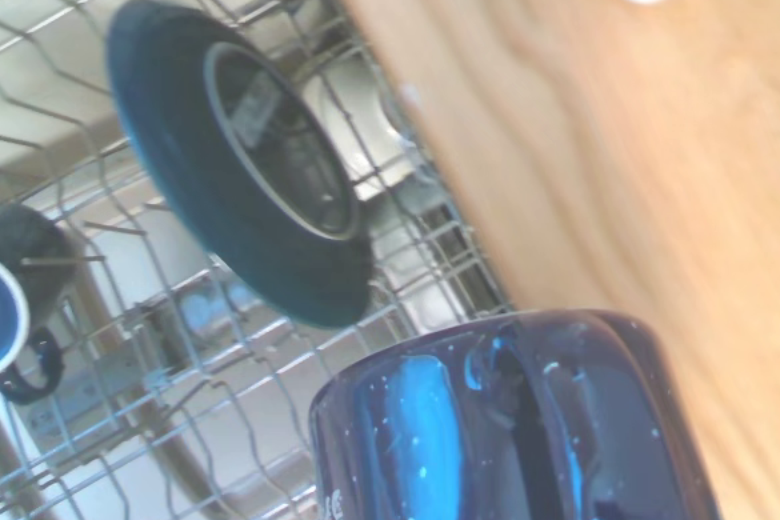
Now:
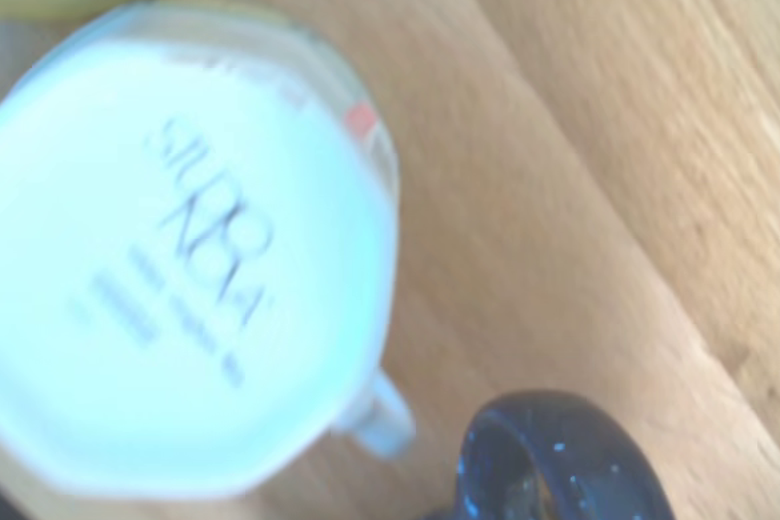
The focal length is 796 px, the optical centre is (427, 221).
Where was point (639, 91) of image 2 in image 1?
out of view
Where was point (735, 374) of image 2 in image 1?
out of view
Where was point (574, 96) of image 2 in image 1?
out of view
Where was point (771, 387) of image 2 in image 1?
out of view
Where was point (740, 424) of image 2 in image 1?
out of view
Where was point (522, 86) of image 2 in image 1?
out of view
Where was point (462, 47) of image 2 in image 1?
out of view
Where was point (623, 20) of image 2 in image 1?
out of view
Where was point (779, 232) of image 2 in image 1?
out of view
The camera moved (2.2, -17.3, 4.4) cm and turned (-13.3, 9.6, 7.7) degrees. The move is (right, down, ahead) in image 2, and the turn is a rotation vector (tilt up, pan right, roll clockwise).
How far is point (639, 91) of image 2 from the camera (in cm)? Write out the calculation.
In image 1: out of view, so can't triangulate
Estimated depth ≈ 19.3 cm
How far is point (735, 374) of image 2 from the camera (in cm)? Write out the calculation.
In image 1: out of view, so can't triangulate
Estimated depth ≈ 21.4 cm
